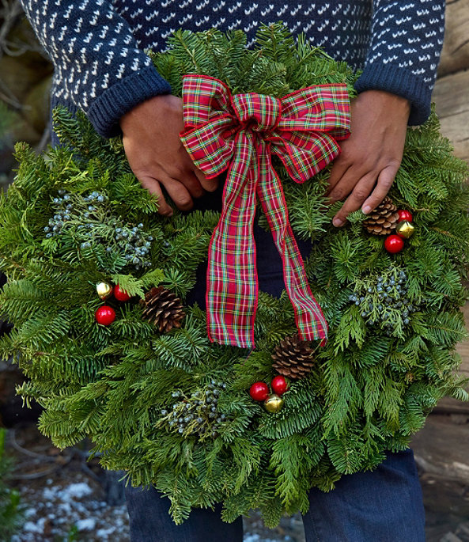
What is the longest measurement of the knit sweater cuff at pixel (x=125, y=100) (cm)? -> Looks like 10.8cm.
What is the longest measurement of the ribbon tail at pixel (x=234, y=254) (cm)? -> Looks like 29.5cm.
Verify: width of the ribbon tail at pixel (x=234, y=254) > 10cm? -> No.
What's the pine cone at pixel (x=162, y=308)'s width (cm)? -> 6.4cm wide.
